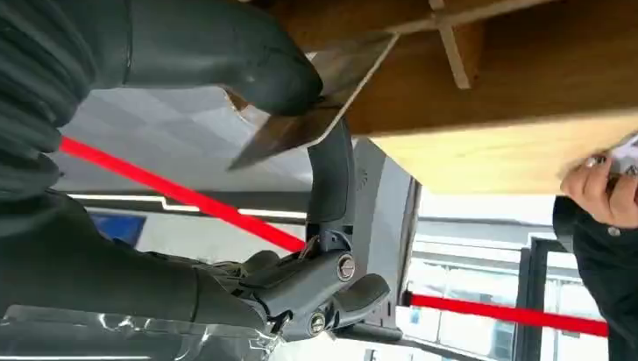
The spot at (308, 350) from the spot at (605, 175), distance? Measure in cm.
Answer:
It's about 307.7 centimeters.
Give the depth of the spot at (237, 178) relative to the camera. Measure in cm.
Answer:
About 381.8 centimeters from the camera.
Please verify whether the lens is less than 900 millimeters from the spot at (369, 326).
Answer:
no
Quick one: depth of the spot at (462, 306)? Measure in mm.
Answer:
Looks like 1414 millimeters.
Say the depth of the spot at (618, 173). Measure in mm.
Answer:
Roughly 410 millimeters from the viewpoint.
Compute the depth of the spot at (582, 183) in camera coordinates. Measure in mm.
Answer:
Its depth is about 424 millimeters.
